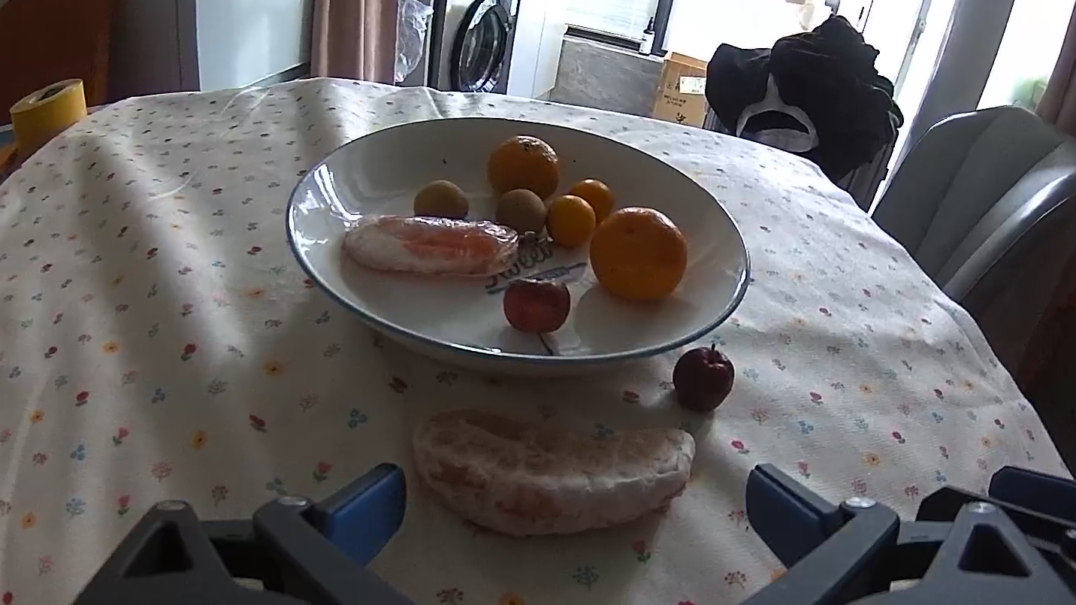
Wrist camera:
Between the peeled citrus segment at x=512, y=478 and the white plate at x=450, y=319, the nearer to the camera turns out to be the peeled citrus segment.
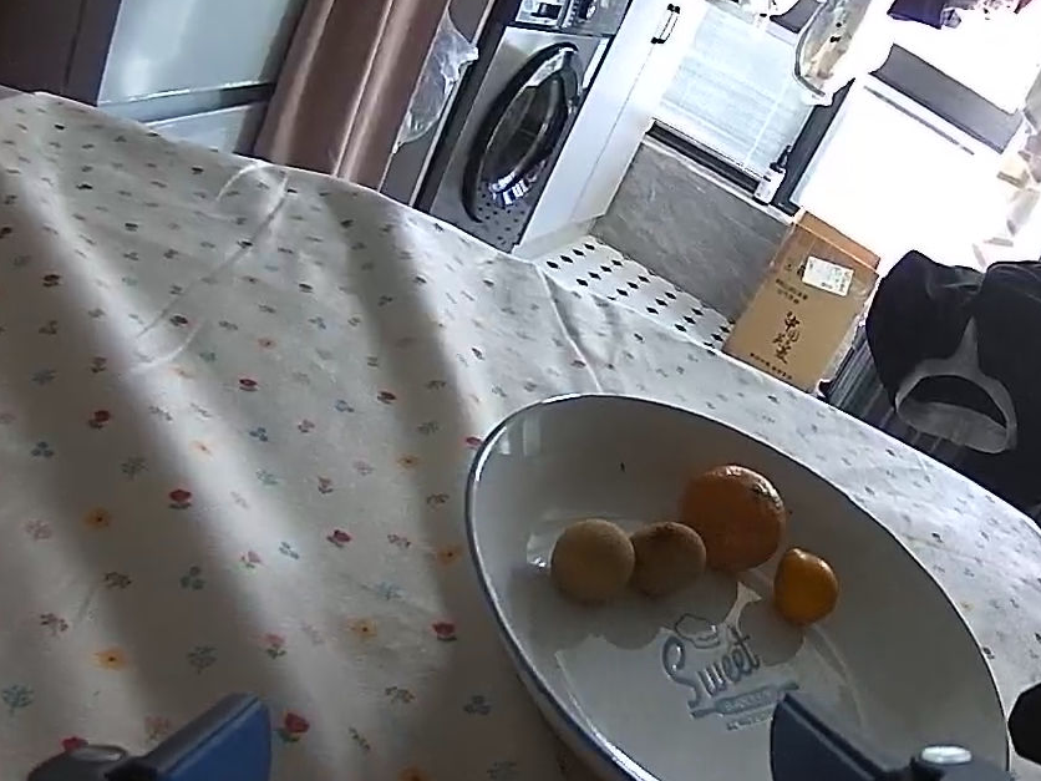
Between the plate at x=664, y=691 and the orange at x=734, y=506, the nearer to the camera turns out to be the plate.
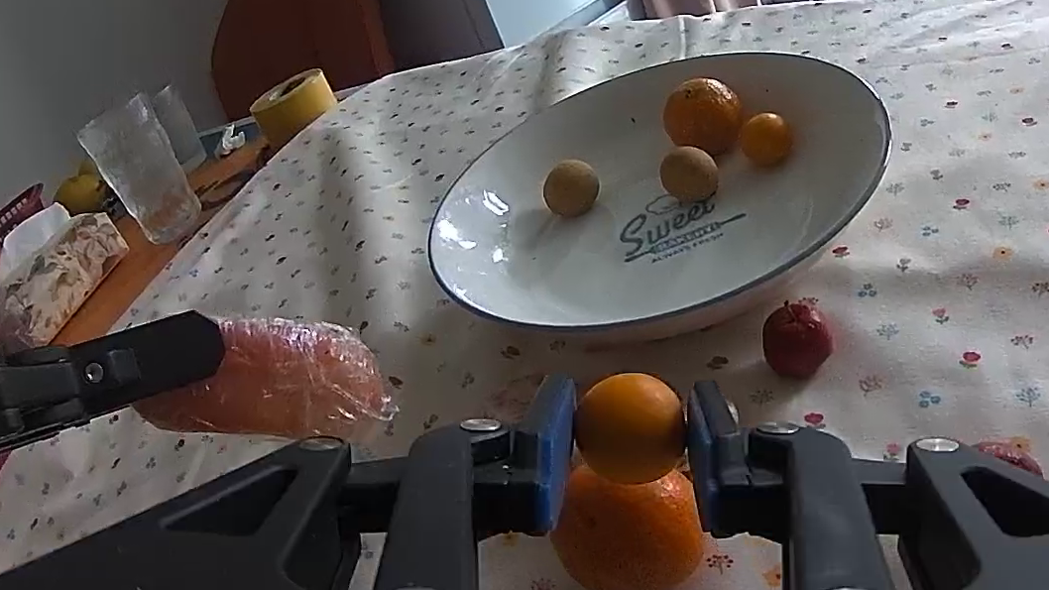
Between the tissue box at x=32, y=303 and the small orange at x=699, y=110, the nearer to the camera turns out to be the small orange.
